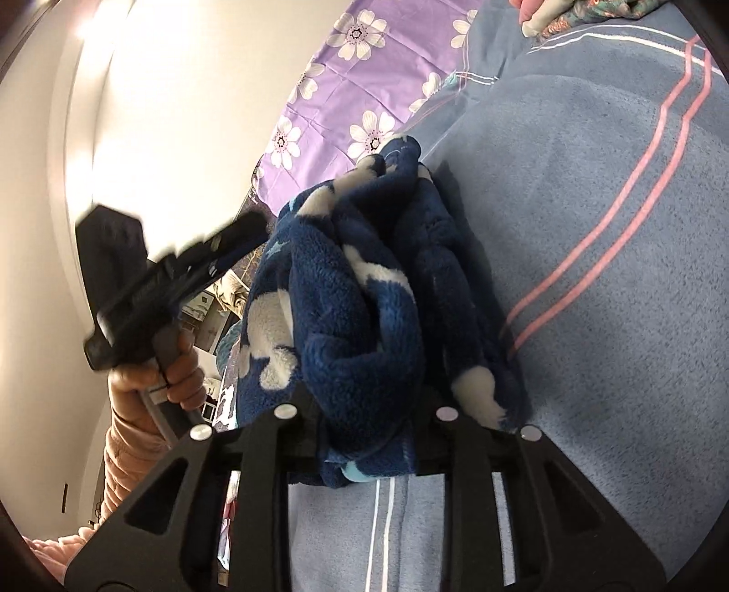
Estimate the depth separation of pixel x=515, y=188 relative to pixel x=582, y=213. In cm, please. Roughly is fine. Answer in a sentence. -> It's 5 centimeters deeper.
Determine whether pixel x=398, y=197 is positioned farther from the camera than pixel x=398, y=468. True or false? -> True.
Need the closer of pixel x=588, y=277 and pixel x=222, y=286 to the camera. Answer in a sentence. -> The closer one is pixel x=588, y=277.
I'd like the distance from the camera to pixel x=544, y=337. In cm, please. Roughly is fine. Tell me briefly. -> 10 centimeters, roughly.
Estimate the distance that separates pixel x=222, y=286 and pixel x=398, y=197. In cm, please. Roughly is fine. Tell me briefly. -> approx 173 centimeters
